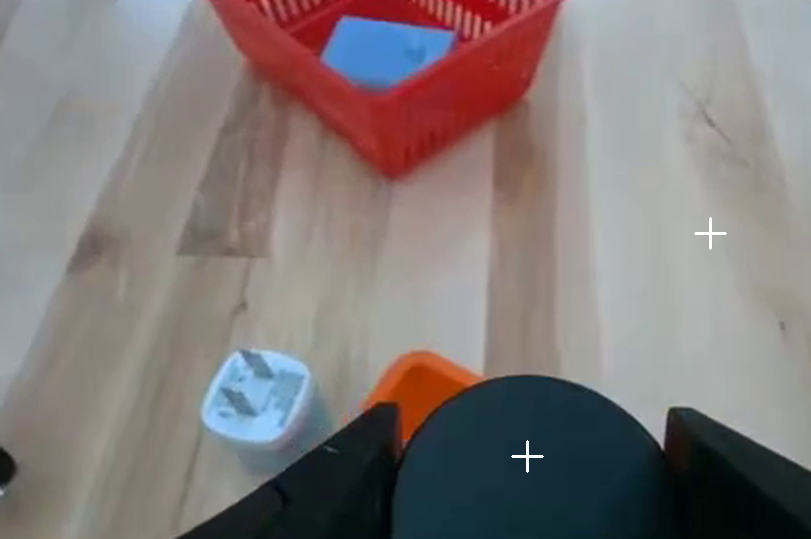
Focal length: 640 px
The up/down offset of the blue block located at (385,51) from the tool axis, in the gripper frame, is 71mm up.
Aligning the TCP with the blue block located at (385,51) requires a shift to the left.
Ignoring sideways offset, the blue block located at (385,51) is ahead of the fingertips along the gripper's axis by 212mm.
